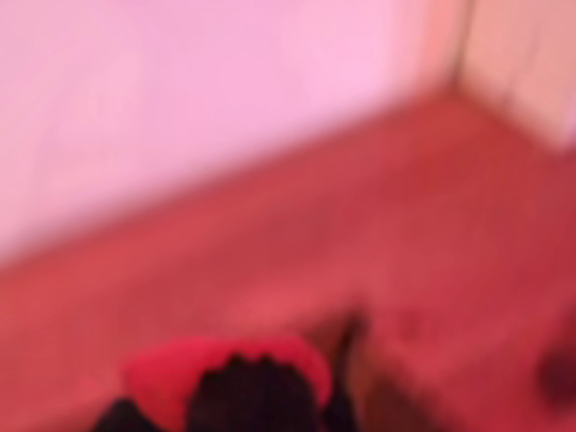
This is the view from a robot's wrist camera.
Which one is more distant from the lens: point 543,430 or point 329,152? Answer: Point 329,152, I'd say.
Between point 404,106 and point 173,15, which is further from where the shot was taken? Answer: Point 404,106 is the farther one.
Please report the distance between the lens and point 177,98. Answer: 53.7 cm or so.
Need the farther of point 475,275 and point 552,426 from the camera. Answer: Point 475,275 lies farther out.
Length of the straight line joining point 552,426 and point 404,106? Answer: roughly 27.6 cm
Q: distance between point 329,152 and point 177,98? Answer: Looks like 11.9 cm.
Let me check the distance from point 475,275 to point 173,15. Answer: Best guess: 21.6 cm.
